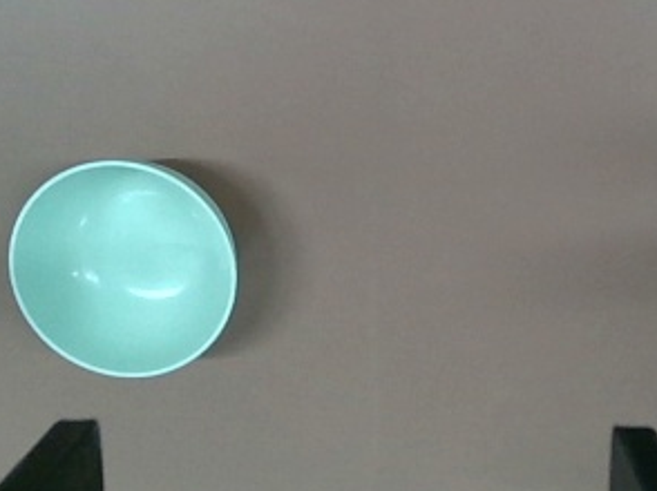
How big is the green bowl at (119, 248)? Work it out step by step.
Actual span: about 13.3 cm
Edges: (10, 268), (235, 268)
Span in pixels = 235 - 10 = 225 px
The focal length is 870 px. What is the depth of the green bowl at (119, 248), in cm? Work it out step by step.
Depth = focal length * actual span / span in pixels = 870 * 13.3 / 225 = 51.4 cm
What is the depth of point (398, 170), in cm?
54.5
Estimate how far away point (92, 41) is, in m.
0.535
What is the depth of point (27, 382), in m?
0.585
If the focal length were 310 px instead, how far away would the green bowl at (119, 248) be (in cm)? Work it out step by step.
Depth = focal length * actual span / span in pixels = 310 * 13.3 / 225 = 18.3 cm
